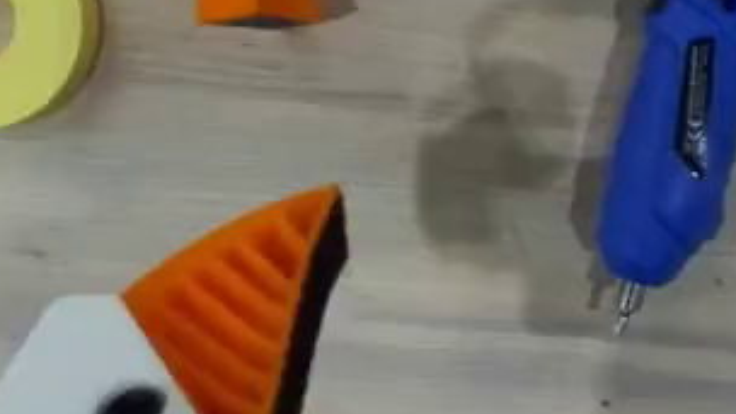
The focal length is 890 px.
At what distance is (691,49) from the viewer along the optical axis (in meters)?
0.30

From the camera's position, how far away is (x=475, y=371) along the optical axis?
384mm

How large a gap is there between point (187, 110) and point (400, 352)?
136mm

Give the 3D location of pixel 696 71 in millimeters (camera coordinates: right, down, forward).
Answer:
(117, -49, 303)

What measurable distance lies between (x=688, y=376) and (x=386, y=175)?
0.510 feet

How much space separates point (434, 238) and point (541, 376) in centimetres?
7.6

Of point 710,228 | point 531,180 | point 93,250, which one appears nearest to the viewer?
point 710,228

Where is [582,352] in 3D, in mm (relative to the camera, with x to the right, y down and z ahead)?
(91, 63, 374)

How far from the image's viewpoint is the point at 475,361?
38.3cm

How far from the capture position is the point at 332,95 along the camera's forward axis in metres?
0.37

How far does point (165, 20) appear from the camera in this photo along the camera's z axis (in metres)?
0.38

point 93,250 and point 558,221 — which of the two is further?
point 93,250

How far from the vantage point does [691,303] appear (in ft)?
1.19

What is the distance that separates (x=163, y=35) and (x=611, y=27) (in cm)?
18.4

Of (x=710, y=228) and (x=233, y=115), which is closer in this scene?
(x=710, y=228)

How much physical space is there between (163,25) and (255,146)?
0.202 ft

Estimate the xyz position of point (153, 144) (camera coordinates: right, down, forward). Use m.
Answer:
(-0.088, -0.027, 0.390)

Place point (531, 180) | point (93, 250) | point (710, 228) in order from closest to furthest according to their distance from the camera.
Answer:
point (710, 228) → point (531, 180) → point (93, 250)

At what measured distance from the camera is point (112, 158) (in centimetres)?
39.4

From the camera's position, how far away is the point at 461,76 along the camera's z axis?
1.188 ft

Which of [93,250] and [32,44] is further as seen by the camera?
[93,250]

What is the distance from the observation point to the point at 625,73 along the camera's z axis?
0.35 meters

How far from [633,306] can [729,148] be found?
86mm
